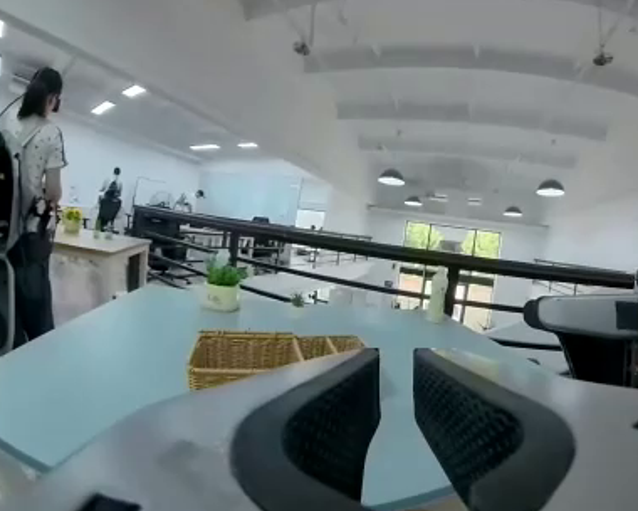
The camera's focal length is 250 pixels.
The point at (586,133) sits 8.3ft from the camera.
The point at (375,86) sits 12.7ft from the camera.
The point at (393,131) sits 16.4ft from the camera.
